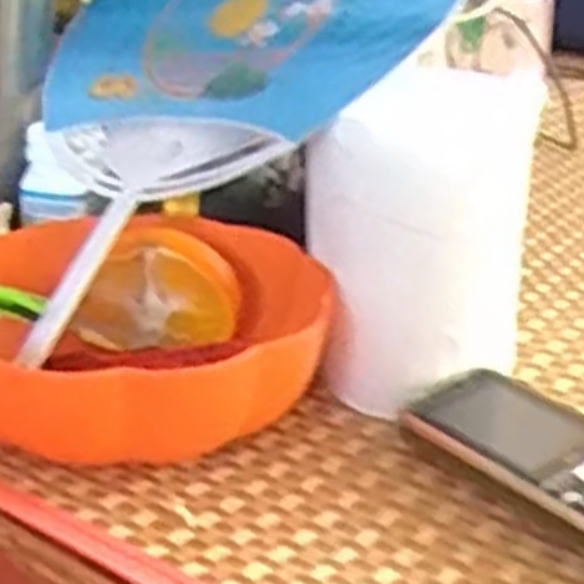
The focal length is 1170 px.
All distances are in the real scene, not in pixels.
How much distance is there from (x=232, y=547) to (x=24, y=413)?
0.325 ft

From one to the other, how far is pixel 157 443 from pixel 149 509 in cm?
2.8

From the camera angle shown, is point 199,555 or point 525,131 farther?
point 525,131

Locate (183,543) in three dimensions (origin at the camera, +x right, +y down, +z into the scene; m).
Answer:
(-0.038, 0.087, 0.403)

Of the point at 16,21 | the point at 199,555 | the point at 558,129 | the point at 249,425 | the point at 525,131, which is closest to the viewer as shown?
the point at 199,555

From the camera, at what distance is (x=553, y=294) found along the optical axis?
0.60 m

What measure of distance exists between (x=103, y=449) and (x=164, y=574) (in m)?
0.07

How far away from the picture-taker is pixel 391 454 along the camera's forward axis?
0.47 metres

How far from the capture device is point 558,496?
41.7cm

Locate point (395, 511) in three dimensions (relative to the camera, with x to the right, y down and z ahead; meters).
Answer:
(0.038, 0.081, 0.438)

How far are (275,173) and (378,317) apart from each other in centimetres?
11.8

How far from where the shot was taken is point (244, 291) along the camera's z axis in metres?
0.53

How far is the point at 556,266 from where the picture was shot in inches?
25.00

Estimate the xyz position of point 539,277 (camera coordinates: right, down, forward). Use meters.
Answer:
(0.128, -0.007, 0.621)

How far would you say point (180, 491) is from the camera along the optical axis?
439 mm

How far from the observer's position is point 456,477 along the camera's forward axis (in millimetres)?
454

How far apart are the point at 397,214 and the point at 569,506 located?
13.4 centimetres

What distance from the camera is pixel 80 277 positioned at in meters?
0.49

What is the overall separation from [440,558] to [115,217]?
0.20 metres

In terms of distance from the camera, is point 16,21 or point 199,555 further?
point 16,21

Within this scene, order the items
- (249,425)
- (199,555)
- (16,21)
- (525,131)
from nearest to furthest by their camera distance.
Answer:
(199,555) < (249,425) < (525,131) < (16,21)

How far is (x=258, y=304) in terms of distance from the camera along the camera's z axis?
528 millimetres
